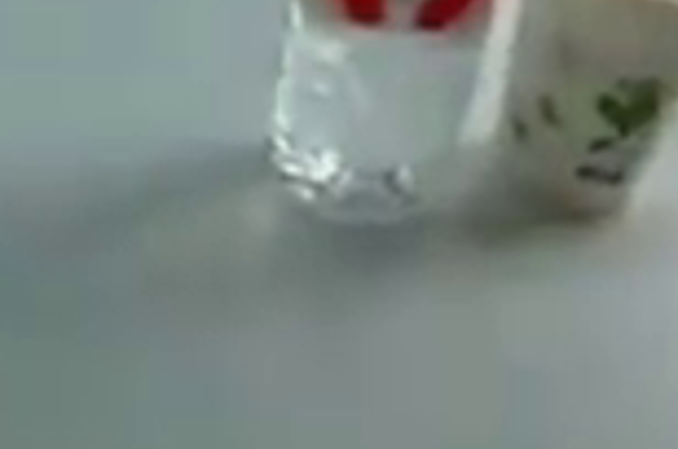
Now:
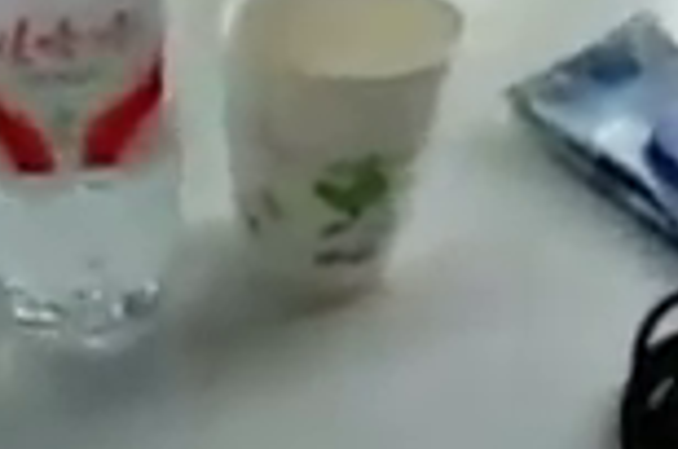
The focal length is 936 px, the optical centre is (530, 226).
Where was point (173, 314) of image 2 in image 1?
[428, 200]
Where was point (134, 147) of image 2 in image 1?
[460, 20]
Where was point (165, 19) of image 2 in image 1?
out of view
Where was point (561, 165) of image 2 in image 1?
out of view
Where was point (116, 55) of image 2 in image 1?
out of view
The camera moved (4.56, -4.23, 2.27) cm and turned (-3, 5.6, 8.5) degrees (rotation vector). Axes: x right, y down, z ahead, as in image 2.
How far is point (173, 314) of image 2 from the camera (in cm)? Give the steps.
Match in image 1: (428, 200)
Lens distortion: too large to triangulate
Depth: about 26.3 cm
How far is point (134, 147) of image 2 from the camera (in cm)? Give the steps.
Match in image 1: (460, 20)
Lens distortion: too large to triangulate
Depth: about 21.0 cm
